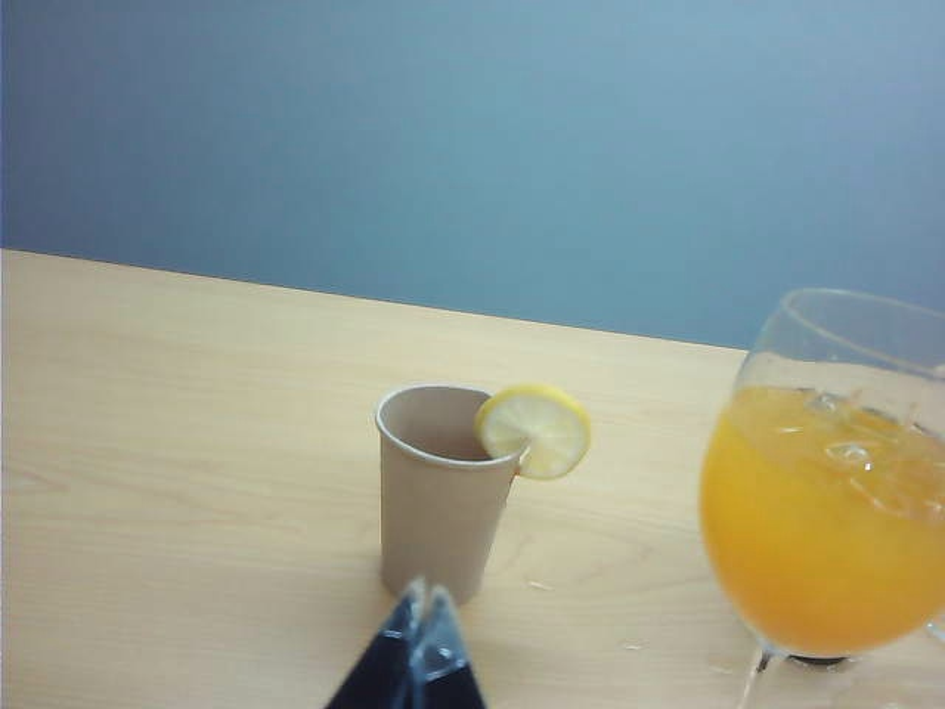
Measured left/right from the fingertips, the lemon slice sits 1.2 inches to the right.
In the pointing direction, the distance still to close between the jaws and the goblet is 2.5 inches.
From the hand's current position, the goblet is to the right.
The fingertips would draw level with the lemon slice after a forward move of 7.4 inches.
